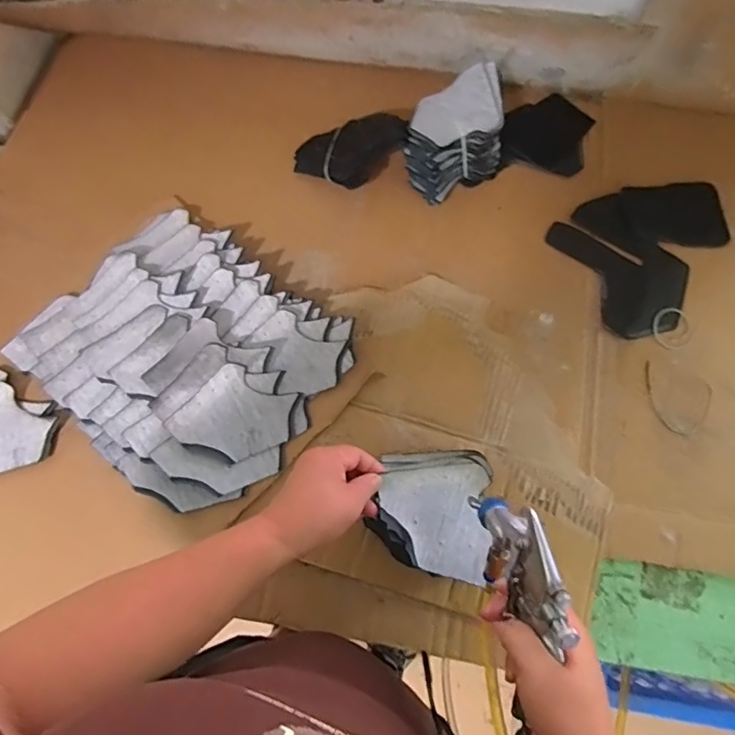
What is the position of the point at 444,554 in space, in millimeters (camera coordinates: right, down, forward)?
(69, 168, 474)

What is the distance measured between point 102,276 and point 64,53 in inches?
14.96

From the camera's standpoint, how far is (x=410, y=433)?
60.4cm

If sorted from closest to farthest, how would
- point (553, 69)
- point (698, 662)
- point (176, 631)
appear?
point (176, 631) < point (698, 662) < point (553, 69)

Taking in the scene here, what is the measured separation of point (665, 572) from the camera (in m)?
0.576

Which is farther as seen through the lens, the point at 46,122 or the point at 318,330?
the point at 46,122

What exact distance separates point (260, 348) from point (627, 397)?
1.405ft

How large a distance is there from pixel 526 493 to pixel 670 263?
343 mm

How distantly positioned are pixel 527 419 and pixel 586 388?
0.081 m

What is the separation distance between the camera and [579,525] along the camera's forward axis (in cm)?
57.5

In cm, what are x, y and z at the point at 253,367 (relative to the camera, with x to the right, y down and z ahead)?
(-12.9, 0.0, 59.6)

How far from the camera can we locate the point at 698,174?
71.3 cm

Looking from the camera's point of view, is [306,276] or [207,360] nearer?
[207,360]

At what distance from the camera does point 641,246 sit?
2.187ft

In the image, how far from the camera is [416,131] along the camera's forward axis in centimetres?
62.7

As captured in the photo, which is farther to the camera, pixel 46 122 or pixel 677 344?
pixel 46 122

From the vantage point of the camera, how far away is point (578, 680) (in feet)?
1.105

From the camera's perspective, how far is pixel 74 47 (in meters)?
0.754

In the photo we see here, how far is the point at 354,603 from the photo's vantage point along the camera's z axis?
22.33 inches

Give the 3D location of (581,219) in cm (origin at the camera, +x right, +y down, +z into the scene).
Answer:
(27.7, -19.2, 68.4)

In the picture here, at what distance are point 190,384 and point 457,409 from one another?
0.307 metres

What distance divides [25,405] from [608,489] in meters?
0.673

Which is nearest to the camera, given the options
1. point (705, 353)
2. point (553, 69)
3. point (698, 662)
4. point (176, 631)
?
point (176, 631)
